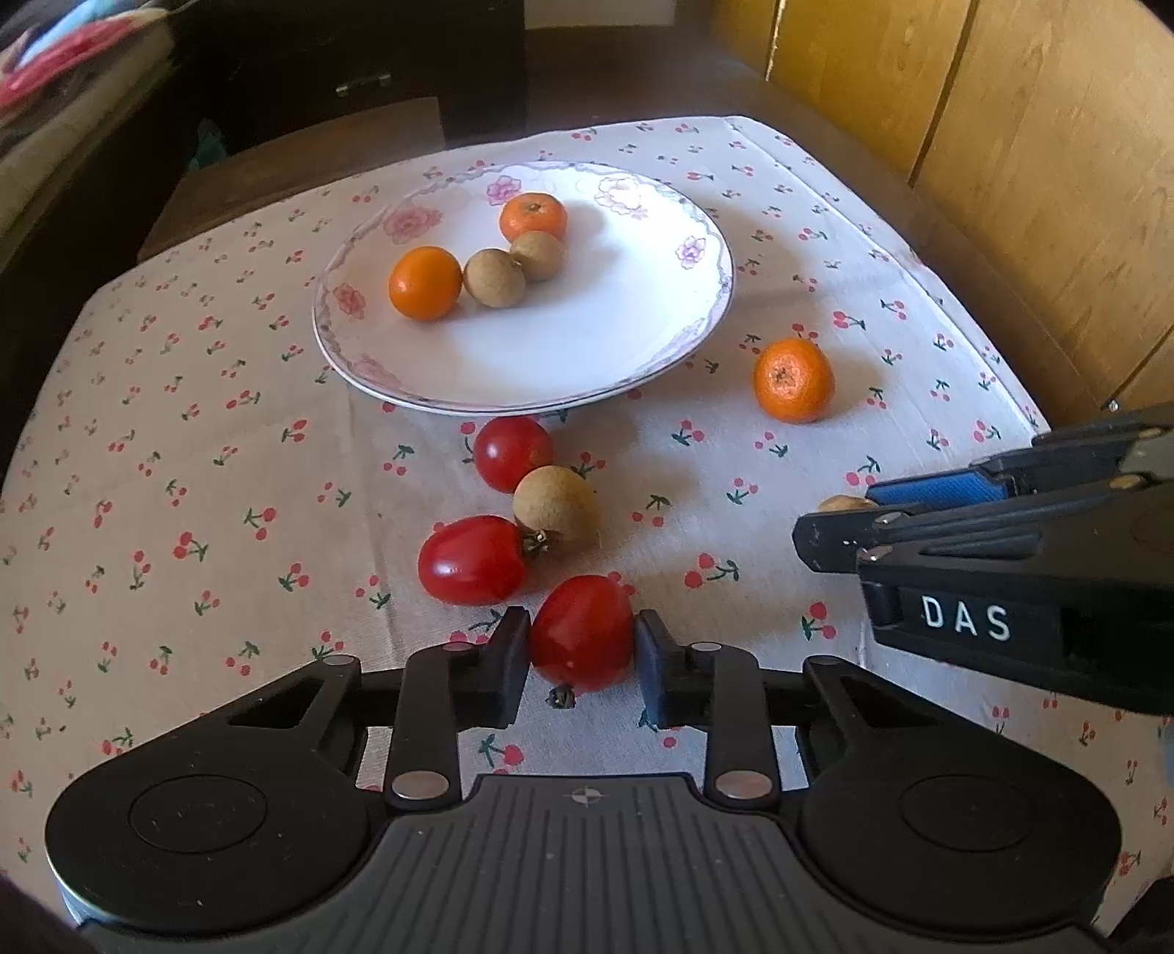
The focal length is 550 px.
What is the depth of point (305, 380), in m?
0.23
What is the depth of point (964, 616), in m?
0.07
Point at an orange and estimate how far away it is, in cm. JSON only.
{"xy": [425, 279], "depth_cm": 22.2}
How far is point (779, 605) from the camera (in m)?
0.18
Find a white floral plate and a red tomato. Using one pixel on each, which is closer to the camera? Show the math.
White floral plate: pixel (642, 289), depth ≈ 24.8 cm
Red tomato: pixel (470, 564), depth ≈ 16.5 cm
Compare the depths: 16.5 < 24.8
Closer: red tomato
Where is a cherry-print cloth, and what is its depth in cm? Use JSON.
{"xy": [218, 518], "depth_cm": 19.5}
